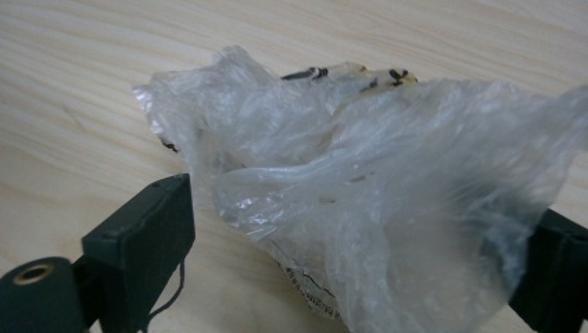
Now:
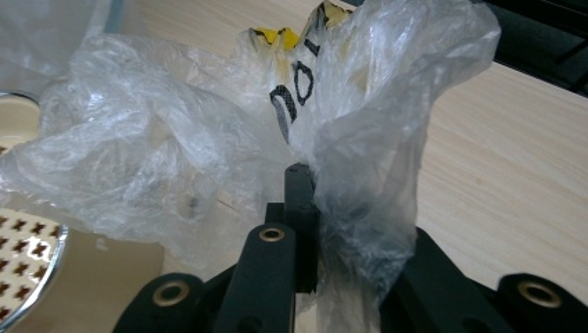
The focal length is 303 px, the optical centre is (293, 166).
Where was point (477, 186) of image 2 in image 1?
[524, 67]
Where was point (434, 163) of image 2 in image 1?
[451, 42]
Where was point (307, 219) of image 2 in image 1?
moved
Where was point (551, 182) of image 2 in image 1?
out of view
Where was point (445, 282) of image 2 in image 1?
on the gripper
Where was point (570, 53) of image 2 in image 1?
out of view
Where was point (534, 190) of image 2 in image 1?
out of view
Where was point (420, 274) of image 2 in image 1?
on the gripper
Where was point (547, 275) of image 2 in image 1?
out of view
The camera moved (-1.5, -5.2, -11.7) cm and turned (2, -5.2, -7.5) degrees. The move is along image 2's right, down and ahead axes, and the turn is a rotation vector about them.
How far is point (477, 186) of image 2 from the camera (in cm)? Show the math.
In image 1: (524, 67)
Lens distortion: small
Without the rotation = (524, 67) rotated by (-2, 5.2, 7.5) degrees = (580, 106)
Shift in x = 580 − 477 = 103 px
Pixels from centre = 580 − 293 = 287 px
Depth = (focal length × move right − pixels from centre × move ahead) ÷ shift = (303 × (-1.5) − 287 × (-11.7)) ÷ 103 = (-454.5 − (-3357.9)) ÷ 103 = 2903.4 ÷ 103 = 28.2 cm
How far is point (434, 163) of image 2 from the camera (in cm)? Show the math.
In image 1: (451, 42)
Lens distortion: small
Without the rotation = (451, 42) rotated by (-2, 5.2, 7.5) degrees = (501, 72)
Shift in y = 72 − 163 = -91 px
Pixels from centre = 72 − 166 = -94 px
Depth = (focal length × move down − pixels from centre × move ahead) ÷ shift = (303 × (-5.2) − (-94) × (-11.7)) ÷ (-91) = (-1575.6 − 1099.8) ÷ (-91) = -2675.4 ÷ (-91) = 29.4 cm
